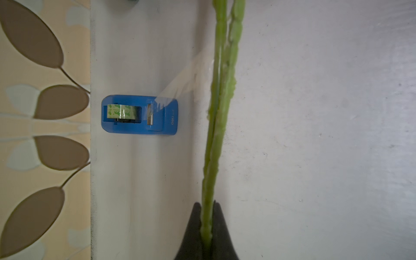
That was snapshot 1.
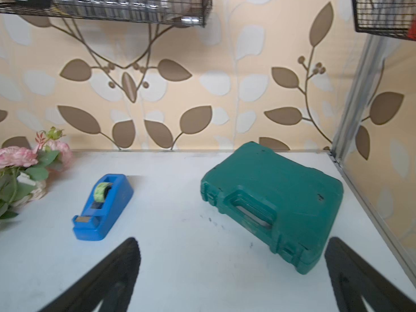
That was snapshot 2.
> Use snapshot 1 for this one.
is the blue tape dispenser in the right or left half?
Left.
